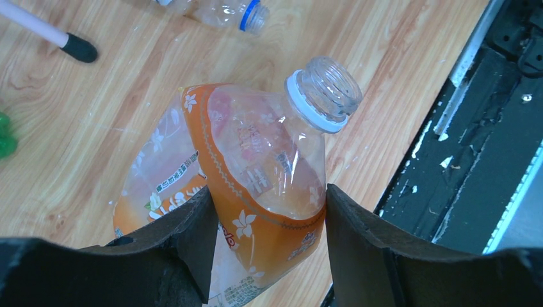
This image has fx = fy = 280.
range to pixel (289,292):
28.2 cm
camera-to-black rail at pixel (486,128) distance:
28.5 cm
camera range to pixel (200,246):
9.9 cm
